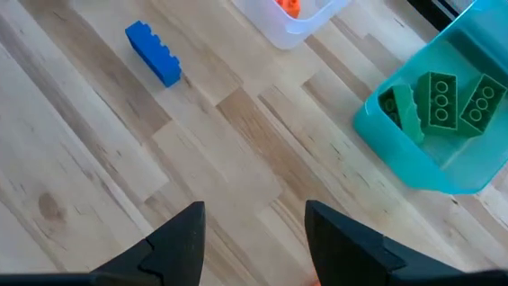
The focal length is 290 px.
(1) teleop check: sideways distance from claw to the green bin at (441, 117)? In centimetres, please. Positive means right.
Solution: +21.8
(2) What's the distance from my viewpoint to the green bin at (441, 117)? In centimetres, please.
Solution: 31.4
